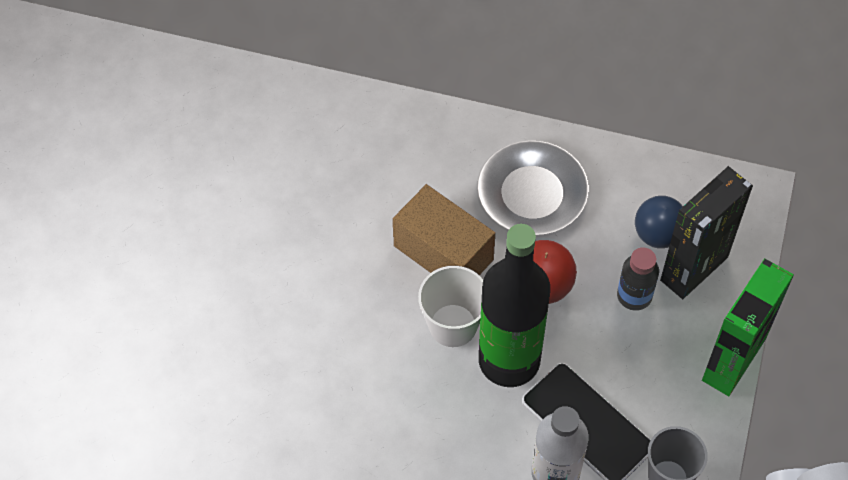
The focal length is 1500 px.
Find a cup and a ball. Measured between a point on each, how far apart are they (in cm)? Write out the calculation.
Cup: at (676, 455), depth: about 174.4 cm
Ball: at (657, 220), depth: about 185.3 cm
Difference in the image plane: about 27.4 cm
Depth difference = 185.3 - 174.4 = 10.9 cm
Total distance = sqrt(difference in the image plane^2 + depth difference^2) = sqrt(27.4^2 + 10.9^2) = 29.5 cm
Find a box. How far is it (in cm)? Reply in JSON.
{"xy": [746, 326], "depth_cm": 166.2}
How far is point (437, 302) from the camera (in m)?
1.847
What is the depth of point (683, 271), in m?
1.818
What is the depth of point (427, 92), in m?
2.026
